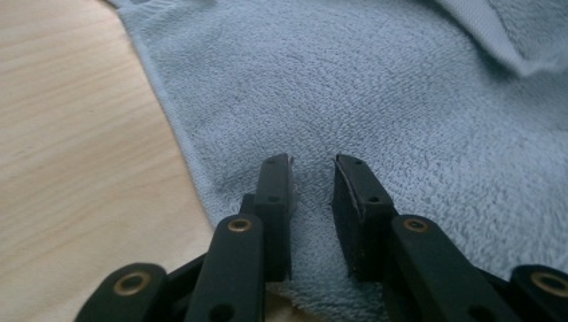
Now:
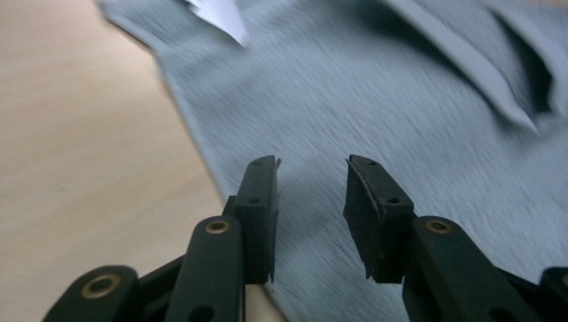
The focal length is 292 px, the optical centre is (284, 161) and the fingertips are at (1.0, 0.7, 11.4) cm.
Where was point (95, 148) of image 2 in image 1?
[60, 113]
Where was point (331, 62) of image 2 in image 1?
[301, 7]
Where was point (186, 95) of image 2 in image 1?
[153, 54]
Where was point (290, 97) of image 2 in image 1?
[254, 45]
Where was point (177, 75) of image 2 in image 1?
[141, 33]
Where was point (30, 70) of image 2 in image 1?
out of view
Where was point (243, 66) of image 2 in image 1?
[207, 17]
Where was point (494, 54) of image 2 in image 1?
out of view
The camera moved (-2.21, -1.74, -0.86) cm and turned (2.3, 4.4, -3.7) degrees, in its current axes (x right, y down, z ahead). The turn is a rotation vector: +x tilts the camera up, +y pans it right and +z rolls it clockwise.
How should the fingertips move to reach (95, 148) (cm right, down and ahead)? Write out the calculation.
Same point in image 1: (60, 113)
Lens distortion: small
Without the rotation = (60, 113) rotated by (-2.3, -4.4, 3.7) degrees = (27, 106)
Disparity in x = 27 - 95 = -68 px
Pixels from centre = 27 - 284 = -257 px
Depth = (focal length * move right - pixels from centre * move ahead) / disparity = (292 * (-2.21) - (-257) * (-0.86)) / (-68) = (-645.32 - 221.02) / (-68) = -866.34 / (-68) = 12.7 cm
Right of the camera = (x - centre x) * depth / focal length = (95 - 284) * 12.7 / 292 = -8.2 cm
Down from the camera = (y - centre y) * depth / focal length = (148 - 161) * 12.7 / 292 = -0.6 cm
Offset = (right, down, depth) - fingertips = (-8.2, -0.6, 12.7) - (1.0, 0.7, 11.4) = (-9.2, -1.3, 1.3) cm
Between the fingers? no
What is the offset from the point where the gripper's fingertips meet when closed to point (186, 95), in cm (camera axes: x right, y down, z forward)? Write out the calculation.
Same point in image 1: (153, 54)
Lens distortion: small
Without the rotation = (153, 54) rotated by (-2.3, -4.4, 3.7) degrees = (134, 54)
Disparity in x = 134 - 186 = -52 px
Pixels from centre = 134 - 284 = -150 px
Depth = (focal length * move right - pixels from centre * move ahead) / disparity = (292 * (-2.21) - (-150) * (-0.86)) / (-52) = (-645.32 - 129) / (-52) = -774.32 / (-52) = 14.9 cm
Right of the camera = (x - centre x) * depth / focal length = (186 - 284) * 14.9 / 292 = -5.0 cm
Down from the camera = (y - centre y) * depth / focal length = (95 - 161) * 14.9 / 292 = -3.4 cm
Offset = (right, down, depth) - fingertips = (-5.0, -3.4, 14.9) - (1.0, 0.7, 11.4) = (-6.0, -4.1, 3.5) cm
Between the fingers? no
